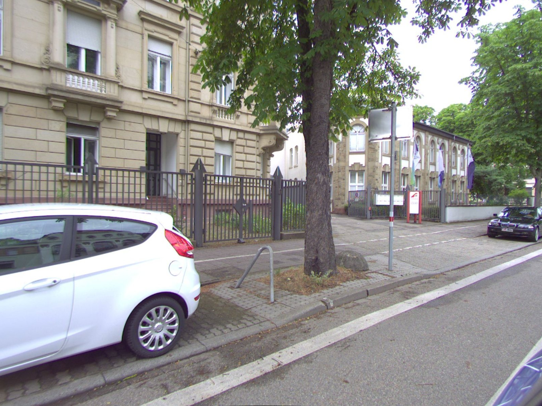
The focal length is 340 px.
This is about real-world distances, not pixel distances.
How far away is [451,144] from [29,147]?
3599 cm

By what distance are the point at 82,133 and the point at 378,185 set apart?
65.8 feet

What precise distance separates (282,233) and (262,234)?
3.71ft

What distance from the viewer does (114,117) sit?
13145mm

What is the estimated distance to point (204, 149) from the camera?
51.3ft

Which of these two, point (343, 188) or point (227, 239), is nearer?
point (227, 239)

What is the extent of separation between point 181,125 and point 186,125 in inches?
7.7

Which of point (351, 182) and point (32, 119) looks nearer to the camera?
point (32, 119)

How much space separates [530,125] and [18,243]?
21496 mm

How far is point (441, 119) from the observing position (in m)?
48.7

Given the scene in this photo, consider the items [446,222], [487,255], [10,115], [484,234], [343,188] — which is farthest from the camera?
[343,188]

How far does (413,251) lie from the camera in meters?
9.95

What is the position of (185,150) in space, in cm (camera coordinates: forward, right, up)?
(1512, -386, 228)

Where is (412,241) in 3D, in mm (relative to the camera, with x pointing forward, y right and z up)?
(11933, 4958, -1298)

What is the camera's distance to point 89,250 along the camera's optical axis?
3.82 metres

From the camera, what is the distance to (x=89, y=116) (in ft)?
41.1

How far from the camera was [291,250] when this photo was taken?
362 inches

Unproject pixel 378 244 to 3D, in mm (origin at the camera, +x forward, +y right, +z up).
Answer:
(10816, 3423, -1284)

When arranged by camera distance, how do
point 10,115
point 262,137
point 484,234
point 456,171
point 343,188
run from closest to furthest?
point 10,115 < point 484,234 < point 262,137 < point 343,188 < point 456,171

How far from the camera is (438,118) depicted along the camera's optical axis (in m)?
49.9

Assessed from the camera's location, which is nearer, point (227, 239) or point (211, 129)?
point (227, 239)

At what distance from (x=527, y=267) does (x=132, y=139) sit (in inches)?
534

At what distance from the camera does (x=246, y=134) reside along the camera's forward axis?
56.6ft
